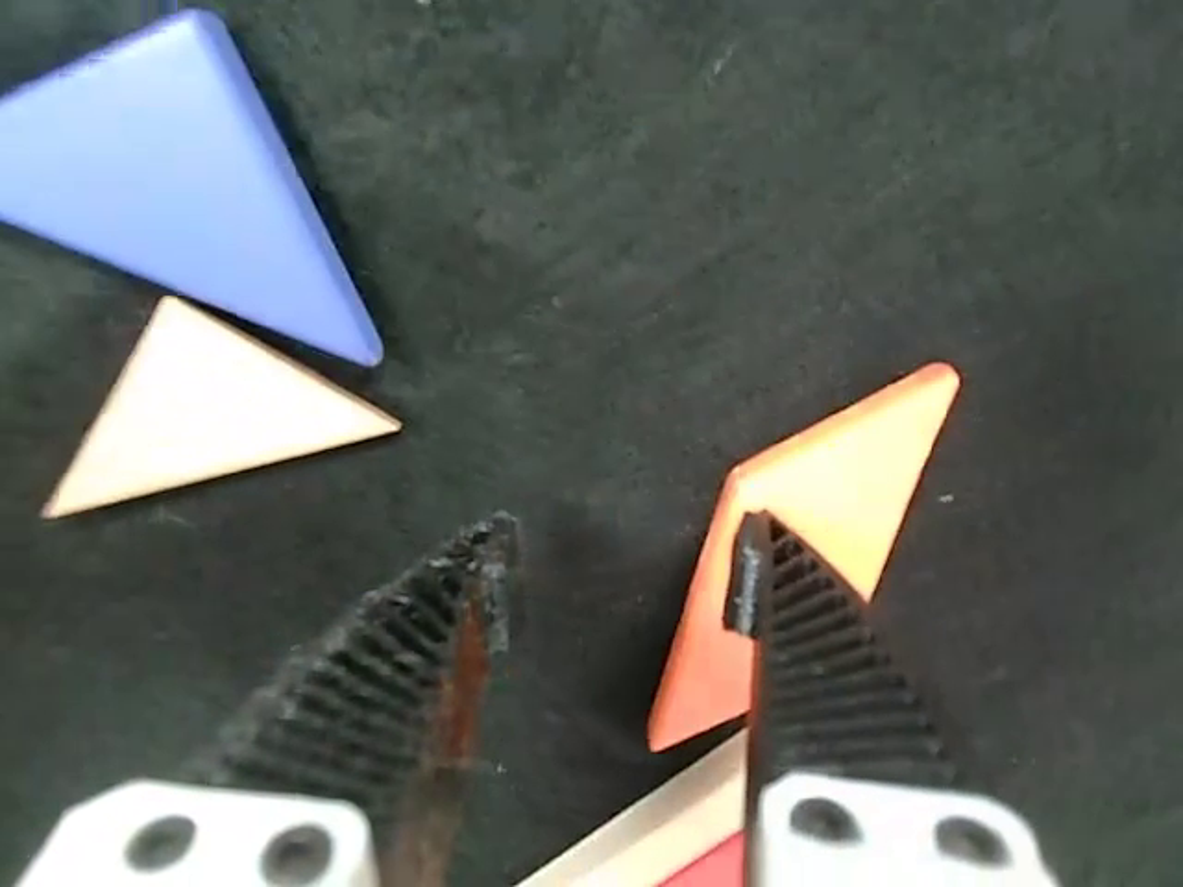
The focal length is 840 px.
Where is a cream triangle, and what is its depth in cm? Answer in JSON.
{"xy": [204, 414], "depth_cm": 12.1}
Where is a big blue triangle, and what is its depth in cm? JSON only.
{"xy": [183, 176], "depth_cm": 10.7}
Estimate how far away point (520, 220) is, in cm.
11.8
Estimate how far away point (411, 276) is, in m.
0.12
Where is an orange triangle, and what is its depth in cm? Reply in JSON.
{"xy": [834, 490], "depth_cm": 13.0}
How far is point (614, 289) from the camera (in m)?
0.12
